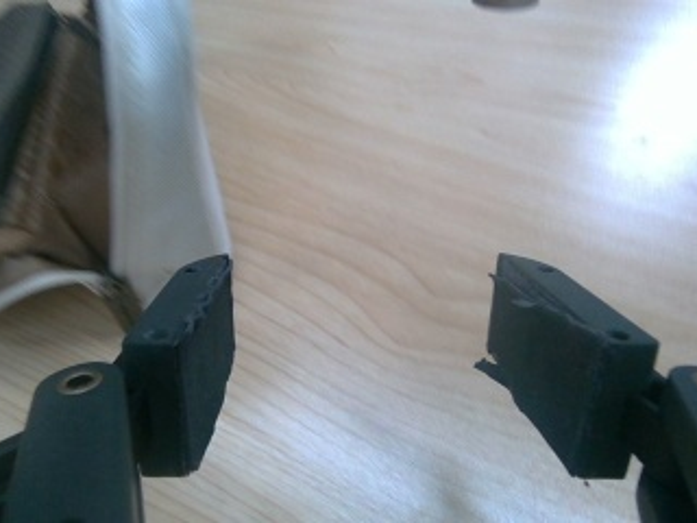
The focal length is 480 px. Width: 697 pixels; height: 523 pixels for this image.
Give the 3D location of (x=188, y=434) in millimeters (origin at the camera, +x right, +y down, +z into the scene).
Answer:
(-24, 26, 70)

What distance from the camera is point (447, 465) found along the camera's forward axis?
0.448 ft

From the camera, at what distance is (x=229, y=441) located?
0.142 metres

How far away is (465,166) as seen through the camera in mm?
226

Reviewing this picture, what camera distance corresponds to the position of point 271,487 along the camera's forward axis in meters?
0.133

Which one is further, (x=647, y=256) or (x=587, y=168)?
(x=587, y=168)

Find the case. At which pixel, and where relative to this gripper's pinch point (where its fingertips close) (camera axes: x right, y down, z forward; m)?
(25,164), offset (-0.116, -0.041, 0.047)

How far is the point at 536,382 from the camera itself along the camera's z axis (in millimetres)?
87

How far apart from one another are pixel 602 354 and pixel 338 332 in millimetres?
105

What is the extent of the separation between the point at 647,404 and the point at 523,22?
332 millimetres

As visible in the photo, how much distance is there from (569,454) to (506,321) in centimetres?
2.7

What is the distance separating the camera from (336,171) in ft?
0.747

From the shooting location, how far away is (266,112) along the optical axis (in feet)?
0.875

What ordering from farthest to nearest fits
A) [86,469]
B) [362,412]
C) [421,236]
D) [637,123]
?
[637,123] → [421,236] → [362,412] → [86,469]

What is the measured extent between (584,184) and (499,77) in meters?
0.102

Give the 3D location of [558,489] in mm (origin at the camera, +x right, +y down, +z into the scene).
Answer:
(57, 62, 132)

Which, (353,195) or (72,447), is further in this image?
(353,195)

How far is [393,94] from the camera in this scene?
274mm
